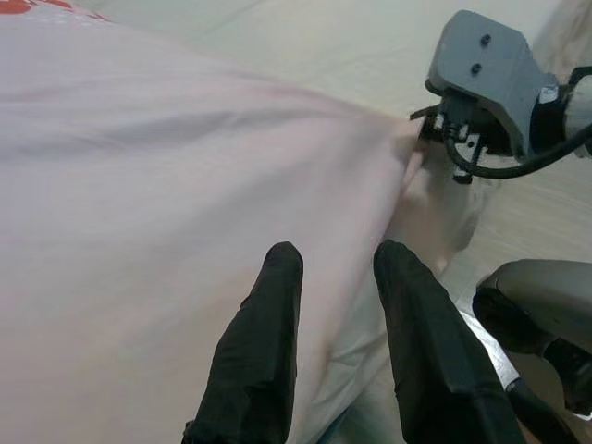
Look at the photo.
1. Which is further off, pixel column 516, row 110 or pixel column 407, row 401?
pixel column 516, row 110
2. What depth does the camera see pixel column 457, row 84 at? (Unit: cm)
20.5 cm
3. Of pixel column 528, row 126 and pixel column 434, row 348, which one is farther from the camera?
pixel column 528, row 126
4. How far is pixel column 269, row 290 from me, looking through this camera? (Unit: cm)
7.8 cm
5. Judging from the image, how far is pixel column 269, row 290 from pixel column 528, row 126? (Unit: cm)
21.8 cm
